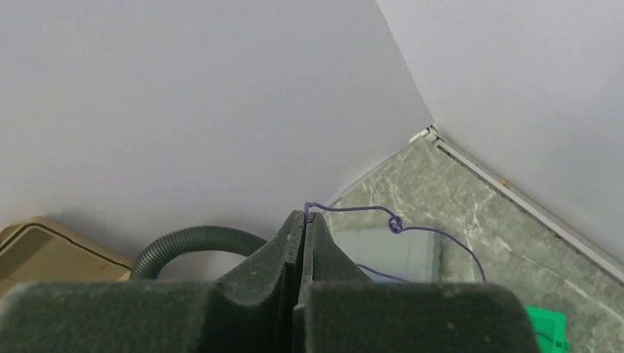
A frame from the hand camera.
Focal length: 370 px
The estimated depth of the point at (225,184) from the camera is 69 centimeters.
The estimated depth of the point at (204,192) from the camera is 69 centimeters.
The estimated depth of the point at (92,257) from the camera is 67 centimeters.
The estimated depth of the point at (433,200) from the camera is 68 centimeters.
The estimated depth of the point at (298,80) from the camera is 63 centimeters.
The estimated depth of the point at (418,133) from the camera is 80 centimeters.
